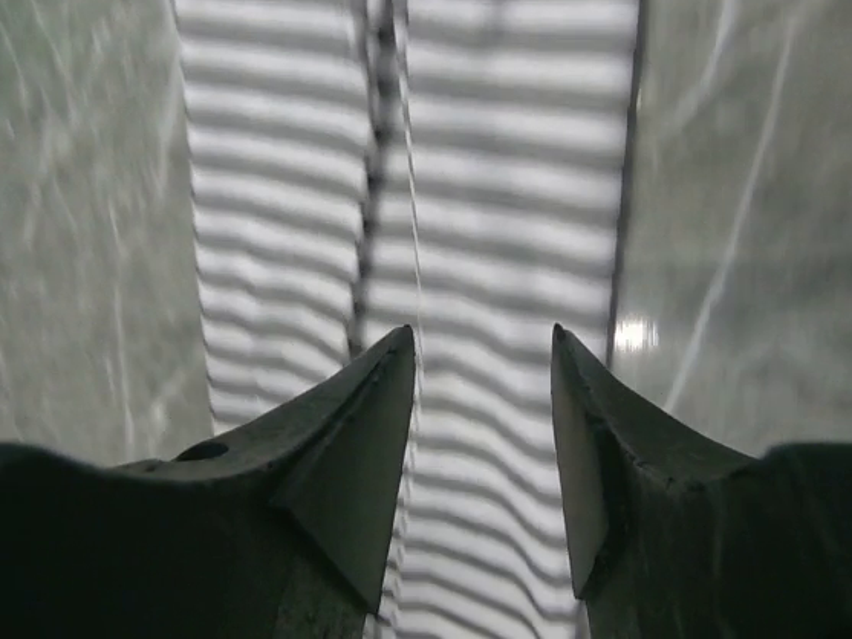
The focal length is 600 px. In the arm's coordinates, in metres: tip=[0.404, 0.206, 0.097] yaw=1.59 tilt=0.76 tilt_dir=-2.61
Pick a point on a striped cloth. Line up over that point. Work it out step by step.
Striped cloth: pixel (517, 5)
Where the gripper would land: (582, 274)
Gap right in the image ≈ -0.025 m
Gap up in the image ≈ 0.094 m
Image right, in the arm's axes = (cos(yaw), sin(yaw)) = (cos(1.59), sin(1.59)) = (-0.019, 1.000)
Image up, in the arm's axes = (-sin(yaw), cos(yaw)) = (-1.000, -0.019)
Move = gap right × image right + gap up × image up = -0.025 × (-0.019, 1.000) + 0.094 × (-1.000, -0.019) = (-0.094, -0.027) m
Goal = tip + move = (0.404, 0.206) + (-0.094, -0.027) = (0.310, 0.179) m
Length of the move = √((-0.094)² + (-0.027)²) = 0.098 m
Lined up to begin with (within 0.02 m)? 0.098 ≥ 0.02, so no
